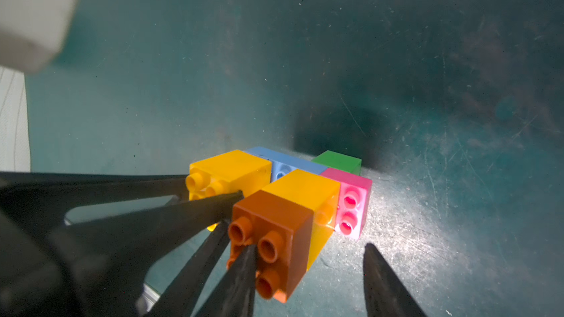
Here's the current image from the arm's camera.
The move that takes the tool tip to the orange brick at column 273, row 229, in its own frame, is 0.012 metres to the left, 0.021 metres up and 0.003 metres back.
